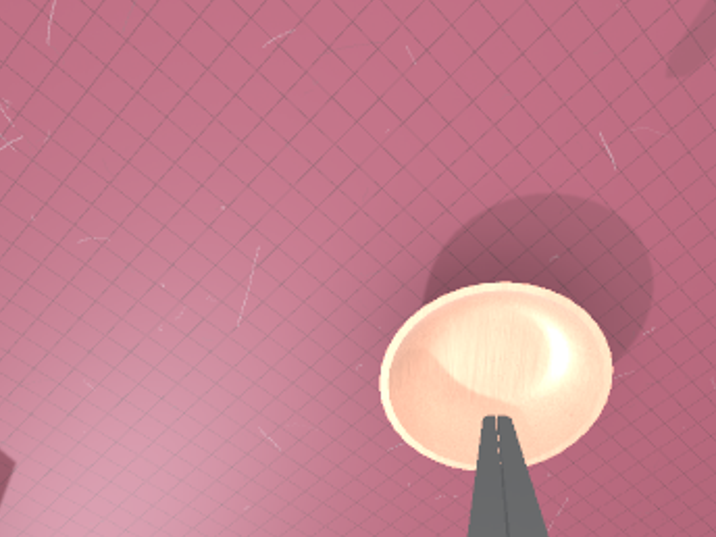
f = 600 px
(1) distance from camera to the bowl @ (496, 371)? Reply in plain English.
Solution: The bowl @ (496, 371) lies at roughly 0.228 meters from the camera.
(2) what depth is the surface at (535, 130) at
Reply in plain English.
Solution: From the lens, the surface at (535, 130) is about 0.189 meters away.
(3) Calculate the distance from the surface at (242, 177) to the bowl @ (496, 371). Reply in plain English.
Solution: A string stretched from the surface at (242, 177) to the bowl @ (496, 371) would measure 0.117 meters.
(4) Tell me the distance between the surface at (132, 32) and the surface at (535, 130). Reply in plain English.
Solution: The 3D distance between the surface at (132, 32) and the surface at (535, 130) comes to 0.125 meters.
